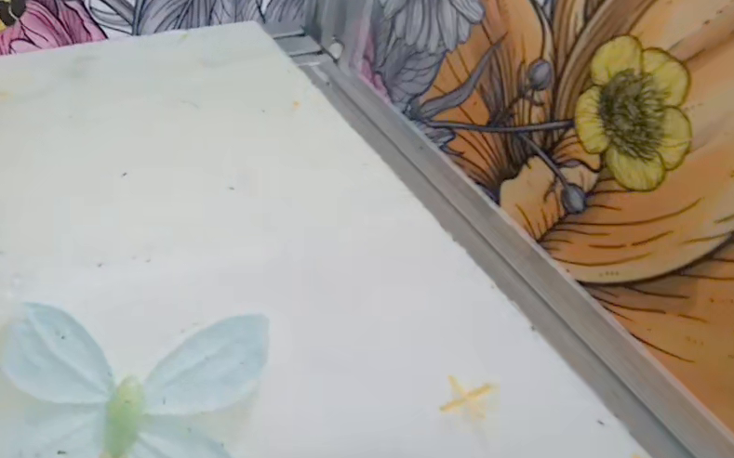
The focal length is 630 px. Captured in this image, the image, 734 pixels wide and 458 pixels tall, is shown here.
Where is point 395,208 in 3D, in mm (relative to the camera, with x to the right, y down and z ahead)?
(10, -8, 325)

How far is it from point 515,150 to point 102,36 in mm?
289

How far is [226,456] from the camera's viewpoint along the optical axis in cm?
20.6

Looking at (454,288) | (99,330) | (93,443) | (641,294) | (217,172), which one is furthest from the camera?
(641,294)

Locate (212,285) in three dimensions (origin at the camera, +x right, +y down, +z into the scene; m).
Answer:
(-0.066, 0.023, 0.262)

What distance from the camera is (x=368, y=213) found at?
1.049ft

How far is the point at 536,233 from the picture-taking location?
15.86 inches

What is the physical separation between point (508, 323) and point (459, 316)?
0.018 meters

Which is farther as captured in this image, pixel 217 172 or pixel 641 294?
pixel 641 294

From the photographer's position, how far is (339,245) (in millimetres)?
297

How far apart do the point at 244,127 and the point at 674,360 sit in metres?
0.230

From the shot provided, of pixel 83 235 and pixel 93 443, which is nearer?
pixel 93 443

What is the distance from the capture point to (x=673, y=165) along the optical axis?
1.091 ft

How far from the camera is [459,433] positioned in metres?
0.238

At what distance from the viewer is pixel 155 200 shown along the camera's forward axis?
0.295 m

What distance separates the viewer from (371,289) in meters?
0.281

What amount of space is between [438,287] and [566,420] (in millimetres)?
67

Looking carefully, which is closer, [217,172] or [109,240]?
[109,240]

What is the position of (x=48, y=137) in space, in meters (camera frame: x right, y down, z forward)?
(-0.174, -0.048, 0.316)

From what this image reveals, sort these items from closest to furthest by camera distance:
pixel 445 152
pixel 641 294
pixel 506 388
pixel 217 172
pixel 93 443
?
pixel 93 443
pixel 506 388
pixel 217 172
pixel 641 294
pixel 445 152

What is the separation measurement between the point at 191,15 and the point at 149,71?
0.099m

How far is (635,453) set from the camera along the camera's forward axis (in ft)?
0.819

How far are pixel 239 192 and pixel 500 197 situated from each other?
175 millimetres
